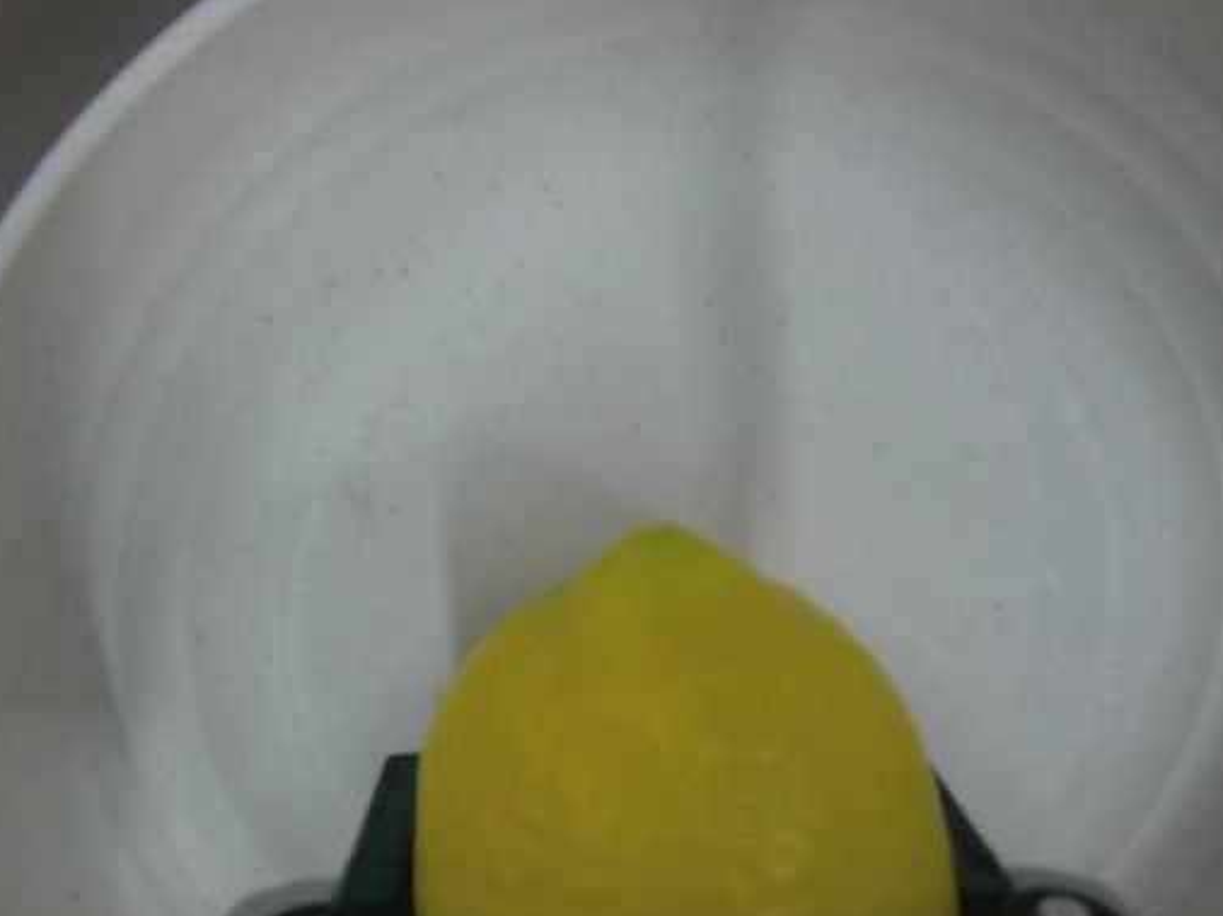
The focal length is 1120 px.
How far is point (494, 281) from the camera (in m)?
0.141
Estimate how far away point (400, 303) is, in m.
0.140
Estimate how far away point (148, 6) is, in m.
0.134
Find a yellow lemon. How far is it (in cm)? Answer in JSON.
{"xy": [677, 779], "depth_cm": 11.2}
